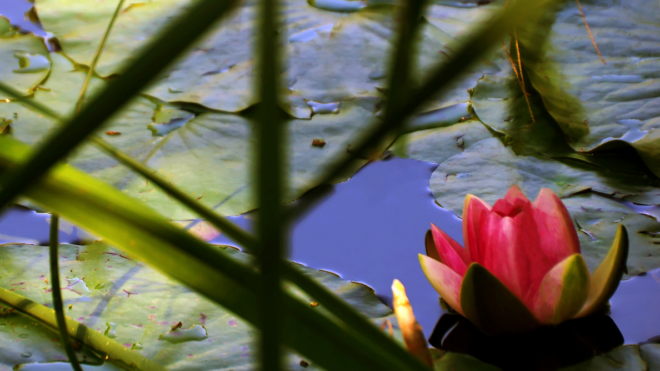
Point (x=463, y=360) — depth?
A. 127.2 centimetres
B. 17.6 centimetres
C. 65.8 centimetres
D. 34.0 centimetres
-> D.
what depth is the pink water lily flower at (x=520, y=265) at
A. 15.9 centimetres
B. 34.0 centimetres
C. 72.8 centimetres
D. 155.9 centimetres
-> B.
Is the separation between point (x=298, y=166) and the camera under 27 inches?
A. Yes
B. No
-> A.
